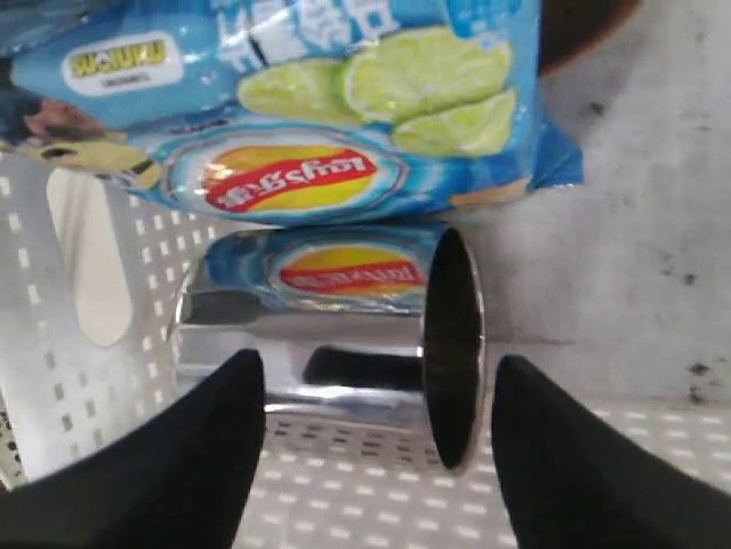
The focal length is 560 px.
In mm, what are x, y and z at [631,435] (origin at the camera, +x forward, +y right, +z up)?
(176, 83, -56)

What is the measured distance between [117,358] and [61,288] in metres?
0.031

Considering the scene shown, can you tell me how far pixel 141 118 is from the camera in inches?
3.69

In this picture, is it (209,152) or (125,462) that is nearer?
(125,462)

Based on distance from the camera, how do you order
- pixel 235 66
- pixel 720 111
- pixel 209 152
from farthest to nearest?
pixel 720 111, pixel 209 152, pixel 235 66

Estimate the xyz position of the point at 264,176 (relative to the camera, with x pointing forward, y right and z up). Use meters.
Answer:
(0.125, -0.022, 0.017)

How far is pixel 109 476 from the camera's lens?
68 millimetres

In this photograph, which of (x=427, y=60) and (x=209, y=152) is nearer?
(x=427, y=60)

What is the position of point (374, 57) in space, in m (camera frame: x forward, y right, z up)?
(0.081, 0.001, 0.028)

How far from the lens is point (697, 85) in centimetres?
14.8

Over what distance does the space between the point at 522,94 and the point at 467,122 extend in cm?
1.1

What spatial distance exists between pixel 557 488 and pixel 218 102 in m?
0.078

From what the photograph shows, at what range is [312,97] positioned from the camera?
0.088 meters

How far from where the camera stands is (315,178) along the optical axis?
5.07 inches

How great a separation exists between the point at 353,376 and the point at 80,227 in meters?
0.169

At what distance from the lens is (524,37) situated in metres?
0.084

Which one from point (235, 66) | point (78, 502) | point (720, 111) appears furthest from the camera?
point (720, 111)

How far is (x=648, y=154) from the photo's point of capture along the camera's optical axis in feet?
0.514

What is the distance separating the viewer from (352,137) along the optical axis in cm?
11.0

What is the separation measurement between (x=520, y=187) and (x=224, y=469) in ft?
0.344

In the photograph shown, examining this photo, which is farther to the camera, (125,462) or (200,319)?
(200,319)

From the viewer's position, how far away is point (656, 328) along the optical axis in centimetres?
16.6

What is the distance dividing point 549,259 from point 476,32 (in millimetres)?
109
